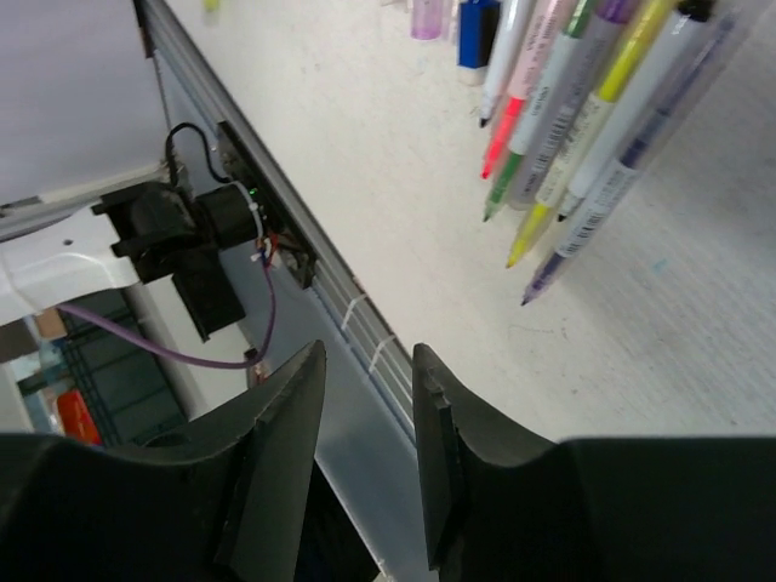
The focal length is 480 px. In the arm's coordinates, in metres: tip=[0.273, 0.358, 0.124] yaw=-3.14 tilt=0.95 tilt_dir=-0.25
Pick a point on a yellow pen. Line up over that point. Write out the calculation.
Yellow pen: at (652, 24)
Spot straight below the gripper: (565, 250)
Error right in the picture ≈ 0.008 m
Error up in the picture ≈ 0.083 m
Picture right, in the arm's axes = (cos(yaw), sin(yaw)) = (cos(-3.14), sin(-3.14)) = (-1.000, -0.002)
Picture up, in the arm's axes = (-sin(yaw), cos(yaw)) = (0.002, -1.000)
Move = error right · picture right + error up · picture up = 0.008 · (-1.000, -0.002) + 0.083 · (0.002, -1.000) = (-0.008, -0.083) m
Goal = tip + move = (0.273, 0.358) + (-0.008, -0.083) = (0.265, 0.275) m
Length of the move = √((-0.008)² + (-0.083)²) = 0.083 m
Already lined up (within 0.02 m)? 0.083 ≥ 0.02, so no
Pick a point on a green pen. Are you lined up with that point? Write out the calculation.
Green pen: at (555, 81)
Spot straight below the gripper: (565, 250)
Error right in the picture ≈ -0.020 m
Error up in the picture ≈ 0.061 m
Picture right, in the arm's axes = (cos(yaw), sin(yaw)) = (cos(-3.14), sin(-3.14)) = (-1.000, -0.002)
Picture up, in the arm's axes = (-sin(yaw), cos(yaw)) = (0.002, -1.000)
Move = error right · picture right + error up · picture up = -0.020 · (-1.000, -0.002) + 0.061 · (0.002, -1.000) = (0.020, -0.061) m
Goal = tip + move = (0.273, 0.358) + (0.020, -0.061) = (0.293, 0.297) m
Length of the move = √(0.020² + (-0.061)²) = 0.064 m
Lined up (within 0.02 m)? 0.064 ≥ 0.02, so no
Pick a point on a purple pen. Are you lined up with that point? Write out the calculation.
Purple pen: at (429, 21)
Spot straight below the gripper: (565, 250)
Error right in the picture ≈ -0.090 m
Error up in the picture ≈ 0.071 m
Picture right, in the arm's axes = (cos(yaw), sin(yaw)) = (cos(-3.14), sin(-3.14)) = (-1.000, -0.002)
Picture up, in the arm's axes = (-sin(yaw), cos(yaw)) = (0.002, -1.000)
Move = error right · picture right + error up · picture up = -0.090 · (-1.000, -0.002) + 0.071 · (0.002, -1.000) = (0.090, -0.071) m
Goal = tip + move = (0.273, 0.358) + (0.090, -0.071) = (0.363, 0.287) m
Length of the move = √(0.090² + (-0.071)²) = 0.115 m
Lined up (within 0.02 m)? 0.115 ≥ 0.02, so no
